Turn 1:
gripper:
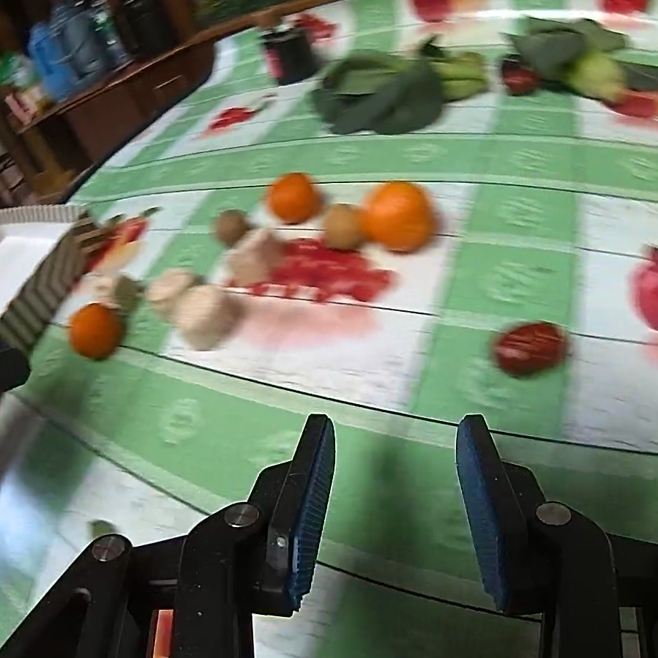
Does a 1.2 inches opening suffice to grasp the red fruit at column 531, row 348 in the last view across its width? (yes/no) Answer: yes
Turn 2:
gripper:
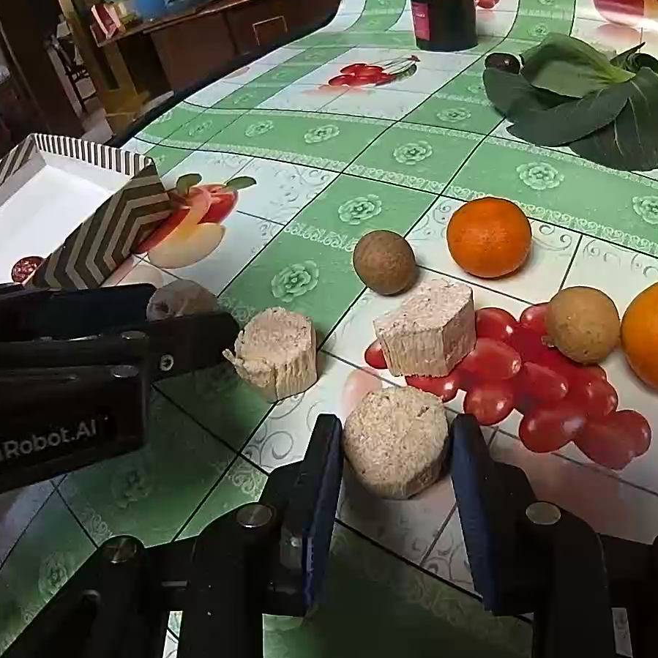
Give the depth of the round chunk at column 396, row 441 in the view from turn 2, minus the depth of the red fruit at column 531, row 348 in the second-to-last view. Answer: -1.6 inches
